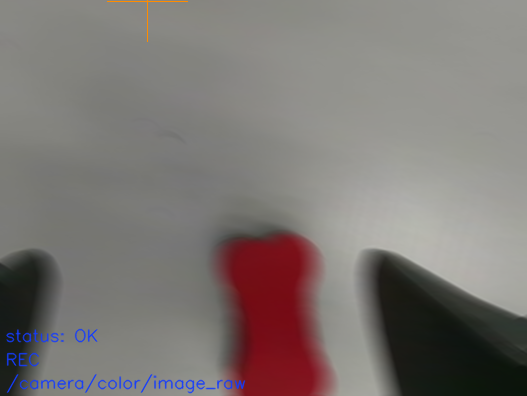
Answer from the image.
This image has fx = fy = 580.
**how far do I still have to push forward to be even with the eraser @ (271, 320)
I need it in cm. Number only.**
3.1

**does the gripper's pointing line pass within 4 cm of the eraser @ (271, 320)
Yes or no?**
no

